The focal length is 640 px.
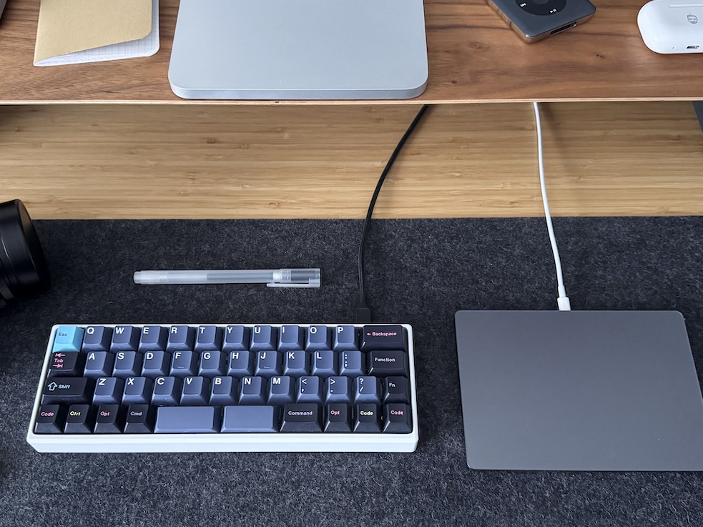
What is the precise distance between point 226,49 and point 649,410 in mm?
436

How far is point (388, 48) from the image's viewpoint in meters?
0.50

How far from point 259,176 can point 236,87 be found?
16 cm

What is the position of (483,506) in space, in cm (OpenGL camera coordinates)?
(10, -18, -48)

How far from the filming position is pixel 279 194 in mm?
629

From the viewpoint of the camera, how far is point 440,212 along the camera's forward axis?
615mm

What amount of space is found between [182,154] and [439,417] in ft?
1.19

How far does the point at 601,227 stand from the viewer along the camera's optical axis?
60 cm

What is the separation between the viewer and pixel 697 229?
597 millimetres

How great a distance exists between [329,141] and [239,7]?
0.18 meters

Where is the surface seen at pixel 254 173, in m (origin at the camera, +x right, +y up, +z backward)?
(-0.10, 0.09, -0.64)

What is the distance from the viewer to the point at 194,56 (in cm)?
50

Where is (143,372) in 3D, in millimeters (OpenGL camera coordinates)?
(-163, -86, -507)

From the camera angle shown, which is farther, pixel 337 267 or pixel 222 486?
pixel 337 267

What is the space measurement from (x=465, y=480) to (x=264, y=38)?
38 centimetres

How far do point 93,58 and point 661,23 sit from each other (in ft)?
1.46

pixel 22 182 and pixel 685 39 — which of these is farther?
pixel 22 182

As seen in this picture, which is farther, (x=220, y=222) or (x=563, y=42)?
(x=220, y=222)

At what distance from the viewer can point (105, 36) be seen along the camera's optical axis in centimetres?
50

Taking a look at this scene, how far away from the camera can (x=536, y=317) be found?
0.54 meters

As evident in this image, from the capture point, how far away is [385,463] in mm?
496
